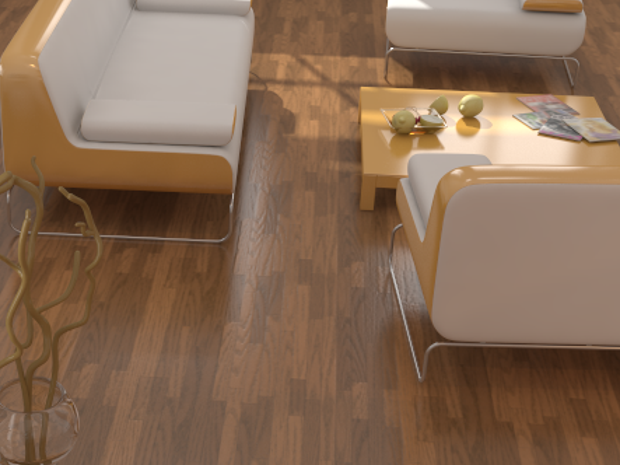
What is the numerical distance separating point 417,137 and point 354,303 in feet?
3.86

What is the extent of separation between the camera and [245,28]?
5.72m

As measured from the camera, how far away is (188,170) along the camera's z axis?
4.34 meters

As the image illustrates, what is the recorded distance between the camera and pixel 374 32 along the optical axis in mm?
6940

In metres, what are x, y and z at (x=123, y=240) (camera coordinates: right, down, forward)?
(-0.67, 0.03, 4.45)

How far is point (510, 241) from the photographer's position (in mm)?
3455

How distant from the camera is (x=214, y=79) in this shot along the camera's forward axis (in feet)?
16.4

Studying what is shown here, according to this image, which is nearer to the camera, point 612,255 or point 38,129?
point 612,255

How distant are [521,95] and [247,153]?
1245 mm

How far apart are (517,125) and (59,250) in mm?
2011

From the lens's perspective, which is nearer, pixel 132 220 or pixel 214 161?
pixel 214 161

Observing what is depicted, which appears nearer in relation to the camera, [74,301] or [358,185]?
[74,301]

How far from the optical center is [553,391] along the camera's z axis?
12.1 ft

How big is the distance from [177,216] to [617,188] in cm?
180

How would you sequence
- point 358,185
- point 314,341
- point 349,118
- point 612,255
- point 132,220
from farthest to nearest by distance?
point 349,118
point 358,185
point 132,220
point 314,341
point 612,255

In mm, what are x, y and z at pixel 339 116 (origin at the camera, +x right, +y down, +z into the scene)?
(126, -516, 5717)

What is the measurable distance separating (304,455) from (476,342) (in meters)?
0.85

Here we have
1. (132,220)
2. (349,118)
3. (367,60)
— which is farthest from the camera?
(367,60)

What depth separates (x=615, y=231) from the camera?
11.4 feet

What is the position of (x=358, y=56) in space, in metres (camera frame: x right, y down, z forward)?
(0.24, -0.89, 6.54)

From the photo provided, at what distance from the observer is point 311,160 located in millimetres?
5230

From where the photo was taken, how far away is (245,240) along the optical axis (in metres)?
4.50

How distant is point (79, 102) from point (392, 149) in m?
1.25
